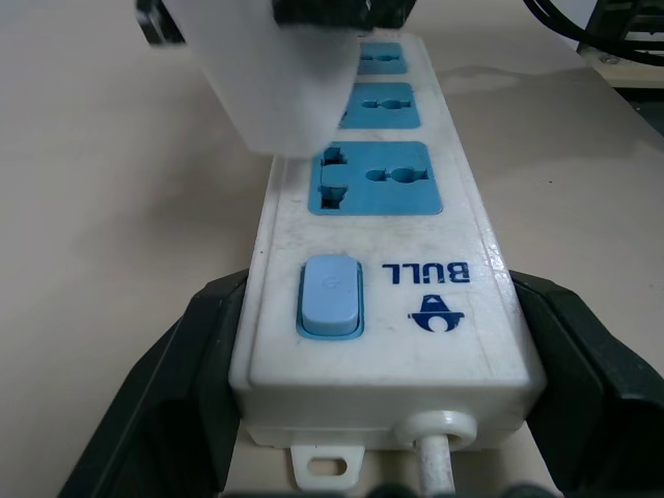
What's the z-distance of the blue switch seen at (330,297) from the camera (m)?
The blue switch seen at (330,297) sits about 0.079 m away.
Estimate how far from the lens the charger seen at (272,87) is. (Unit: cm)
Depth: 7.0 cm.
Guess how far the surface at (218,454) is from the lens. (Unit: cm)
7.0 cm, roughly.
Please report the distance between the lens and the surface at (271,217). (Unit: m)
The surface at (271,217) sits about 0.101 m away.
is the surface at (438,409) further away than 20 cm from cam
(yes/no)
No.
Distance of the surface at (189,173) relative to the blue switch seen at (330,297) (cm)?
Roughly 11.8 cm.
